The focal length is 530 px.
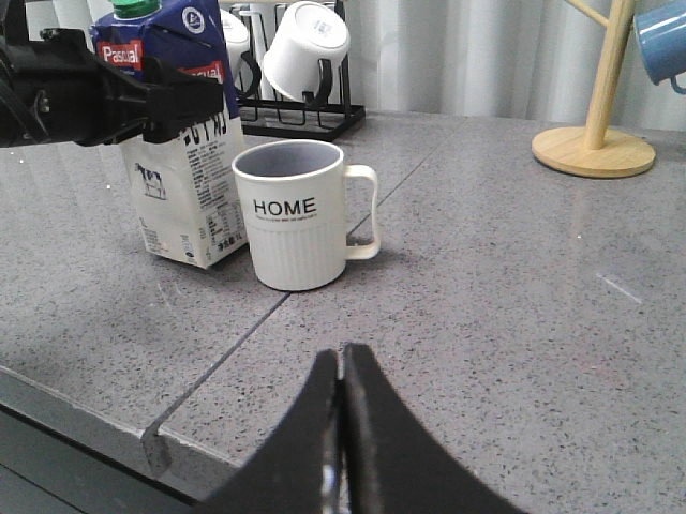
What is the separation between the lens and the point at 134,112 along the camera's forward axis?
329mm

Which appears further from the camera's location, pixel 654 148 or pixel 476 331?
pixel 654 148

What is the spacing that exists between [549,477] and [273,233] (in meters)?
0.226

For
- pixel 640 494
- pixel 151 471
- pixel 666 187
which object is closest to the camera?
pixel 640 494

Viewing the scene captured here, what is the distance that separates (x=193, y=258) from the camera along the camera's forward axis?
0.426m

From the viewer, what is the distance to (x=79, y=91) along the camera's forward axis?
314 mm

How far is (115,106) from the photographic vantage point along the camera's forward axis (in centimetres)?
32.6

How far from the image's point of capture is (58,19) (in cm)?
106.3

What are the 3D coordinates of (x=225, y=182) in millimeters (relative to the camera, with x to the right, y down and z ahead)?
(-90, -49, 415)

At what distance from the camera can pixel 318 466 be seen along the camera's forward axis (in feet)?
0.231

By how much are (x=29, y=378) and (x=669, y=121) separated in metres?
0.749

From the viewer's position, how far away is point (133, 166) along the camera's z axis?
40.9 centimetres

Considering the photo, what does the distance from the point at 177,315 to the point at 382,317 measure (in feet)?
0.492

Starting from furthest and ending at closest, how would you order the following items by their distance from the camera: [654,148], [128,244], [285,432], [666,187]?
[654,148] > [666,187] > [128,244] > [285,432]

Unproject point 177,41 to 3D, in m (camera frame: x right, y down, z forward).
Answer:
(-0.108, -0.136, 0.354)

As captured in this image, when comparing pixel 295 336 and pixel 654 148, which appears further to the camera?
pixel 654 148

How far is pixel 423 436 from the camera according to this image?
0.257 ft

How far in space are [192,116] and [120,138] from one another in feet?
0.164

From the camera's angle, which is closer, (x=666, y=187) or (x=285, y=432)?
(x=285, y=432)

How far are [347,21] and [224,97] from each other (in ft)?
1.538

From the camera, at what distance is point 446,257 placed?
435mm

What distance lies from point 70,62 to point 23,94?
3.4cm

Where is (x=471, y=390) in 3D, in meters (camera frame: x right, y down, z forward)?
(0.076, 0.085, 0.309)
